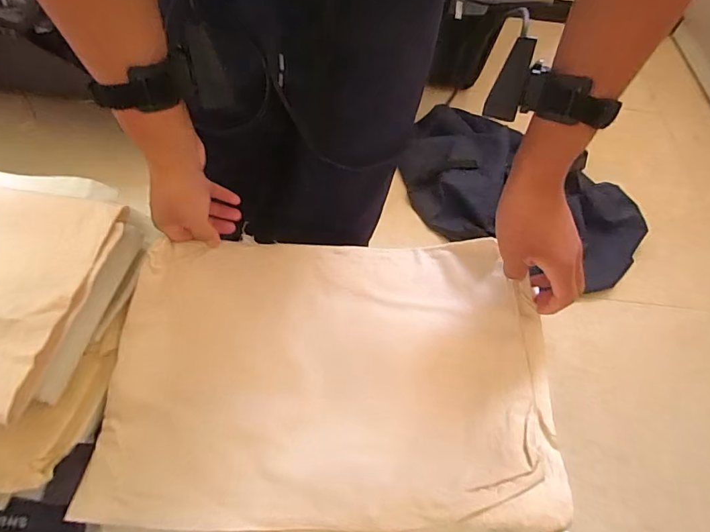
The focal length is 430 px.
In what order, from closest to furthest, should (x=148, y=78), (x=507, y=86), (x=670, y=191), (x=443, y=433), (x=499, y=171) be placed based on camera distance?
(x=148, y=78), (x=507, y=86), (x=443, y=433), (x=499, y=171), (x=670, y=191)

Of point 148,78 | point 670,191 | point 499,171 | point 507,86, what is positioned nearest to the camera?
point 148,78

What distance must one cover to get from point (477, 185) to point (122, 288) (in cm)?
97.8

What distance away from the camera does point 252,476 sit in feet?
1.303

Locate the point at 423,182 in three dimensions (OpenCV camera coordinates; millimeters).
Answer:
(190, -242, 1219)

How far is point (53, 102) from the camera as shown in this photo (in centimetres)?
136.5

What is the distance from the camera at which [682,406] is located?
1081 millimetres

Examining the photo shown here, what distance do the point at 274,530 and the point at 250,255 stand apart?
0.265 m

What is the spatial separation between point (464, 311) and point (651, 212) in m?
1.211

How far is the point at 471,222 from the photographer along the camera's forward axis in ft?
3.934

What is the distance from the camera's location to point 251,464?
40.2cm

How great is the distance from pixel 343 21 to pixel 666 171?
1.423 meters

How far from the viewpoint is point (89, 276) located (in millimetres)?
411

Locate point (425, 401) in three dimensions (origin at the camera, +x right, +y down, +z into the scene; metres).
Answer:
(0.068, 0.130, 0.436)

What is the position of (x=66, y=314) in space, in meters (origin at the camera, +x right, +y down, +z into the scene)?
(-0.264, 0.043, 0.391)

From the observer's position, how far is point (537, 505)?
378 mm

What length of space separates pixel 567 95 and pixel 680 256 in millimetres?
1229

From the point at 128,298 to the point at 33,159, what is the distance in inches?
48.38

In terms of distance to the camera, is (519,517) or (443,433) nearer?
(519,517)

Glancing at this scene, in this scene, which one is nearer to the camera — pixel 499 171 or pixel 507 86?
pixel 507 86

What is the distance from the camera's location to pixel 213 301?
1.547 feet

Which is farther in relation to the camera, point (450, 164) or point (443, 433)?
point (450, 164)

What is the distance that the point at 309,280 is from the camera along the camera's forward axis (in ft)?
1.591
